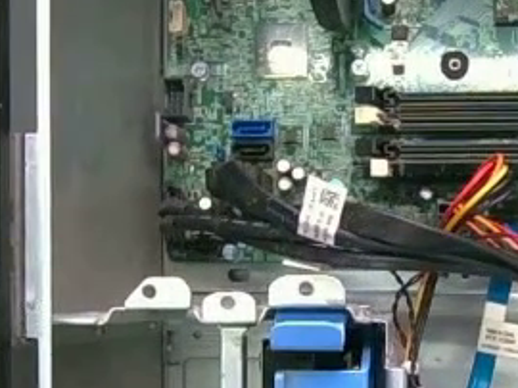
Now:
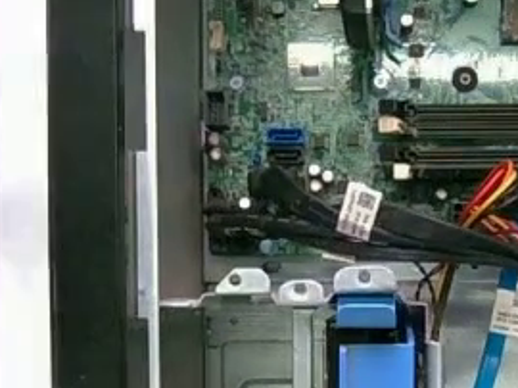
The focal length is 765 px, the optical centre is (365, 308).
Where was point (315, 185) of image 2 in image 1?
[284, 183]
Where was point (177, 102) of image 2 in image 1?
[130, 90]
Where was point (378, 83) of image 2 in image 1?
[357, 69]
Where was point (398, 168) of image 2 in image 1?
[375, 163]
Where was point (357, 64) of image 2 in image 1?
[334, 48]
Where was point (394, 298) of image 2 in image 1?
[344, 315]
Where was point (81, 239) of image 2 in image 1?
out of view
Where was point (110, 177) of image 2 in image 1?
out of view
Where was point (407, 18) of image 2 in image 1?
out of view
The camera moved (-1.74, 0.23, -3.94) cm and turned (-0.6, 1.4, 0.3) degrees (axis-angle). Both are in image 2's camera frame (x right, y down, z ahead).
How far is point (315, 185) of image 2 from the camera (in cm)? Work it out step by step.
Same point in image 1: (284, 183)
Lens distortion: small
Corrected for the turn = (284, 183) rotated by (0.6, -1.4, -0.3) degrees = (264, 175)
Disparity in x = 264 - 315 = -51 px
Pixels from centre = 264 - 365 = -101 px
Depth = (focal length * move right - pixels from centre * move ahead) / disparity = (765 * (-1.74) - (-101) * (-3.94)) / (-51) = (-1331.1 - 397.94) / (-51) = -1729.04 / (-51) = 33.9 cm
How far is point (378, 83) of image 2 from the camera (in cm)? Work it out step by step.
Same point in image 1: (357, 69)
Lens distortion: small
Corrected for the turn = (357, 69) rotated by (0.6, -1.4, -0.3) degrees = (337, 60)
Disparity in x = 337 - 378 = -41 px
Pixels from centre = 337 - 365 = -28 px
Depth = (focal length * move right - pixels from centre * move ahead) / disparity = (765 * (-1.74) - (-28) * (-3.94)) / (-41) = (-1331.1 - 110.32) / (-41) = -1441.42 / (-41) = 35.2 cm
